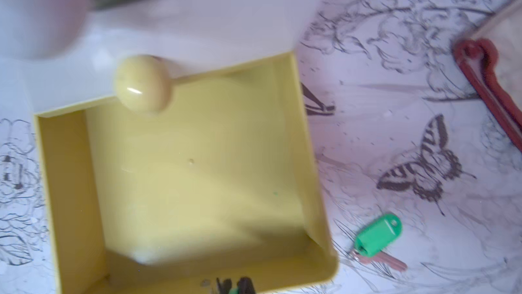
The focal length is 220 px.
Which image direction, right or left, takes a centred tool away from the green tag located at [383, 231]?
left
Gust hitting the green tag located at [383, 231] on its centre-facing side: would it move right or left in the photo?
right
